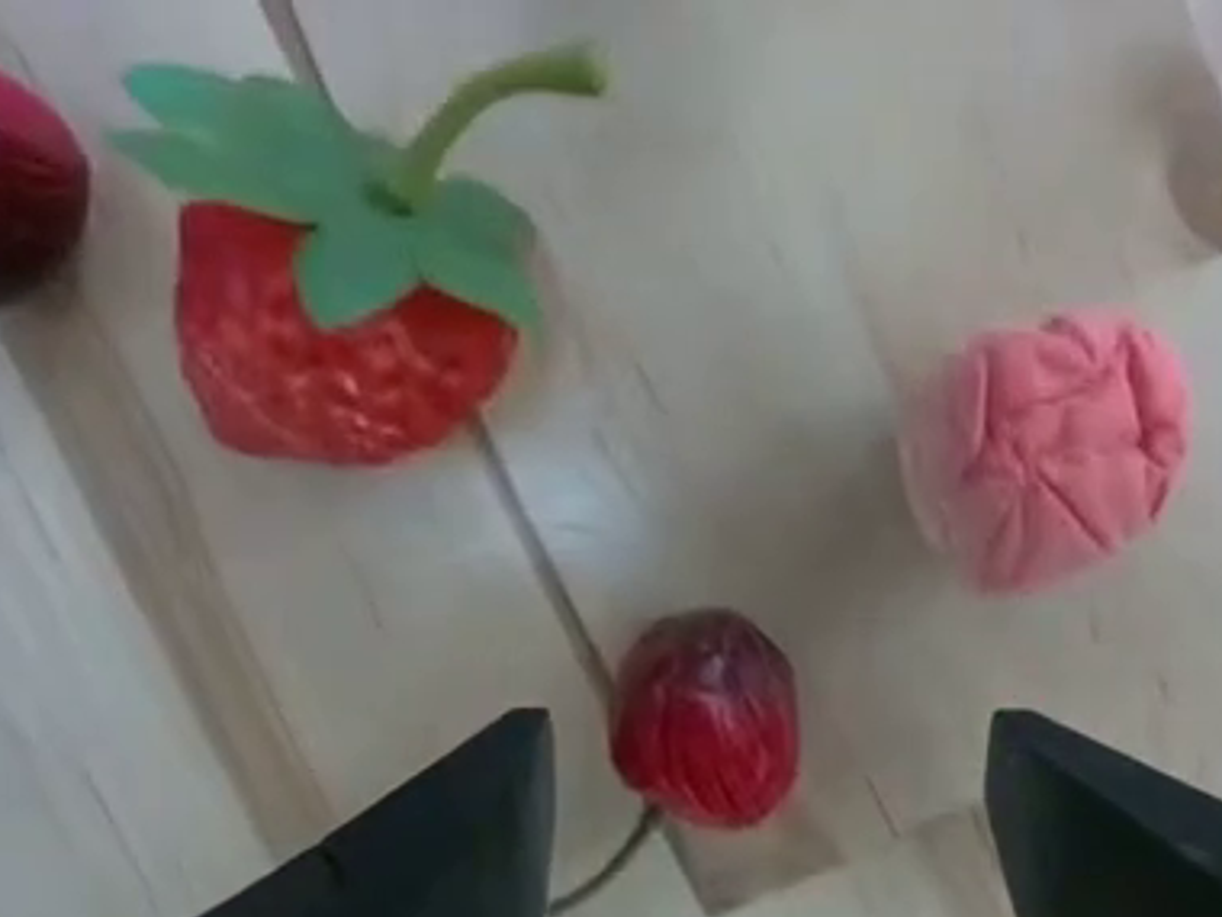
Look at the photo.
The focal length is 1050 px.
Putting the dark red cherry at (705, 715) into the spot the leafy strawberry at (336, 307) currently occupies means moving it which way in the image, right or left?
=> left
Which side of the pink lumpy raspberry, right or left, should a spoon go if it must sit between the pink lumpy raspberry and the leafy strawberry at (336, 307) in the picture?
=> left
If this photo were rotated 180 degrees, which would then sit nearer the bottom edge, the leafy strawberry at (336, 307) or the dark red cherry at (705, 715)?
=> the leafy strawberry
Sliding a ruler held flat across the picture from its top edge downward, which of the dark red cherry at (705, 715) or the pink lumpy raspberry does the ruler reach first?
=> the pink lumpy raspberry
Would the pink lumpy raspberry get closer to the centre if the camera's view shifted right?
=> yes
